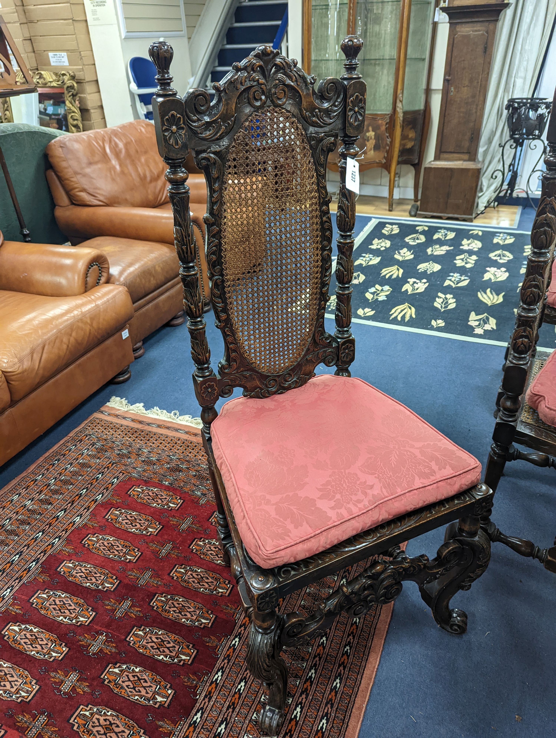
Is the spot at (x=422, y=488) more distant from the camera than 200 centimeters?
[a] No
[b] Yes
[a] No
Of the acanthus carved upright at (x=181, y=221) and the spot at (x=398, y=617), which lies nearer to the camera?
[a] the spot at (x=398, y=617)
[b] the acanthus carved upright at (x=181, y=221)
[b] the acanthus carved upright at (x=181, y=221)
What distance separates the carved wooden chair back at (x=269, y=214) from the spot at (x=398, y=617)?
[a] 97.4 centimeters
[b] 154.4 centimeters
[a] 97.4 centimeters
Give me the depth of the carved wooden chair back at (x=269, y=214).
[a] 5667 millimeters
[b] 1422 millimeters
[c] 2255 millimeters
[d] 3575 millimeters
[b] 1422 millimeters
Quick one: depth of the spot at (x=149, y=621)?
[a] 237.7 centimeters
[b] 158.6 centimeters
[b] 158.6 centimeters
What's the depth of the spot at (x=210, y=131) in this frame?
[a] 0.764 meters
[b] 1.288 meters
[b] 1.288 meters
